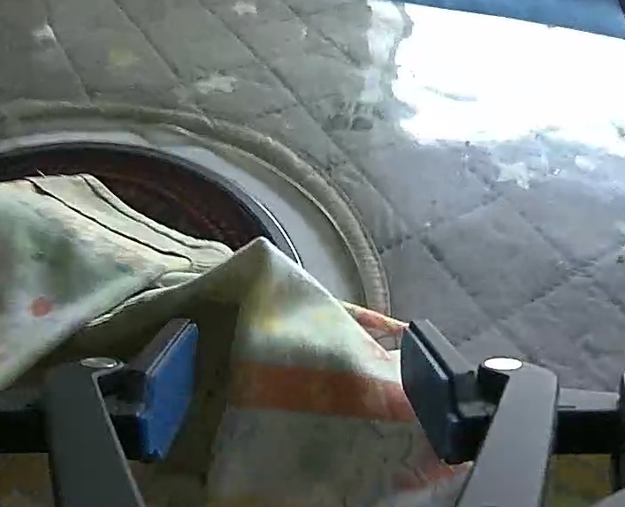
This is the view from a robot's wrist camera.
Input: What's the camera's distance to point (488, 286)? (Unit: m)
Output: 0.265 meters, roughly.
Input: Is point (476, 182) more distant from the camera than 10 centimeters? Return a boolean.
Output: True
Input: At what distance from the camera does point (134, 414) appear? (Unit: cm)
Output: Close to 9.1 centimeters.
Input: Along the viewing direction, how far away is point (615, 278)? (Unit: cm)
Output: 26.6 centimeters or so.
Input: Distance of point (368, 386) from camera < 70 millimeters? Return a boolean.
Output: False
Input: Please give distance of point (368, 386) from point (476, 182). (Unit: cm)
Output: Looks like 17.2 centimeters.
